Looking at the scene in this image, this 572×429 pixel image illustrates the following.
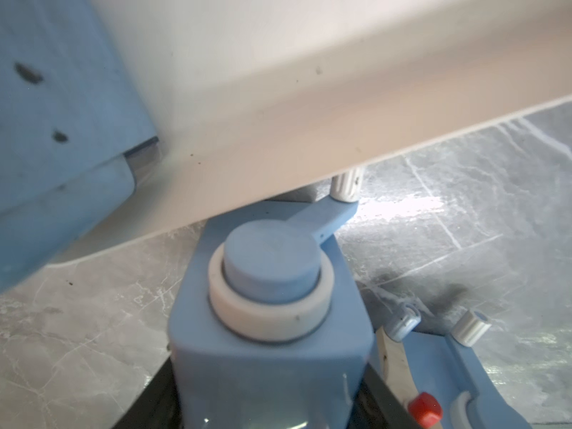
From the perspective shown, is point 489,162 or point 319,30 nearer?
point 319,30

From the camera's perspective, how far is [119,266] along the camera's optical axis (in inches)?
5.45

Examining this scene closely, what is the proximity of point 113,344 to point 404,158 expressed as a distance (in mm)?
226

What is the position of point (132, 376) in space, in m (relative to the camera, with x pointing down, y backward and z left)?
(0.127, -0.193, 0.129)

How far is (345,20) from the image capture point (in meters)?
0.088

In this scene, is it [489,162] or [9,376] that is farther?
[9,376]

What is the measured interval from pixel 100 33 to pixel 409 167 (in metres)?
0.134

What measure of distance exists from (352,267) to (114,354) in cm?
19.1

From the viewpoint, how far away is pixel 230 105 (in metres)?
0.099

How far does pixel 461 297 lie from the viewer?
0.161 meters

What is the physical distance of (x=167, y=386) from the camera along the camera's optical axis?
0.061 metres

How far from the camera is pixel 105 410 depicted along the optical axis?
0.718 ft

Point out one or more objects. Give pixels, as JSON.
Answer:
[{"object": "blue sharpener", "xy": [265, 353]}]

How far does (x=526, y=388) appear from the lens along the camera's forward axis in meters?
0.214

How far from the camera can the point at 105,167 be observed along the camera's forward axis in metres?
0.066

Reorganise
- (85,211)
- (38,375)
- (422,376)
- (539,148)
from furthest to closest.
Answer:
(38,375) → (422,376) → (539,148) → (85,211)

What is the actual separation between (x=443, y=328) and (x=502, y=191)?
9.6cm

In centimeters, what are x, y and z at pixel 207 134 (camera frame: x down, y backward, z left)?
(-3.3, -10.4, 3.5)
